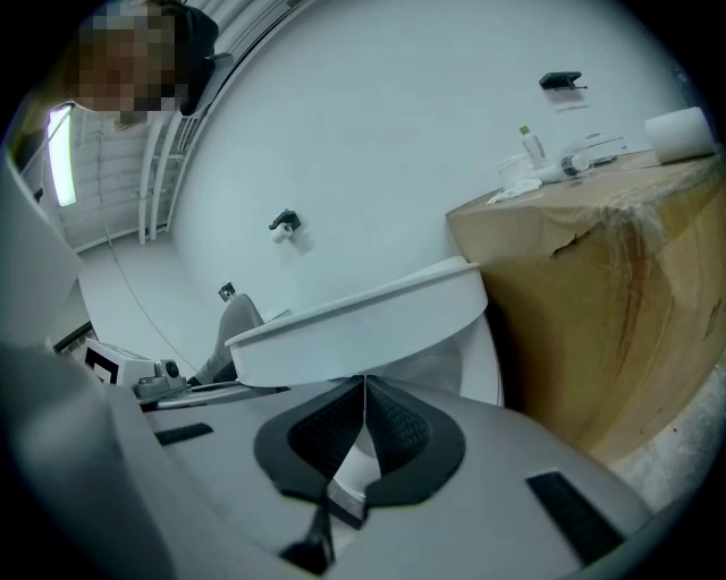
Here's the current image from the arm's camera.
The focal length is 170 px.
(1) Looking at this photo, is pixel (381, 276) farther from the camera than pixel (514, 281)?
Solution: yes
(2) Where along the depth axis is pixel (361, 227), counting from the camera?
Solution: around 85.9 centimeters
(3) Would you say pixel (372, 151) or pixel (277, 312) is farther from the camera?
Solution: pixel (277, 312)
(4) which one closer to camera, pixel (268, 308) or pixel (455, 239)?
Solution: pixel (455, 239)
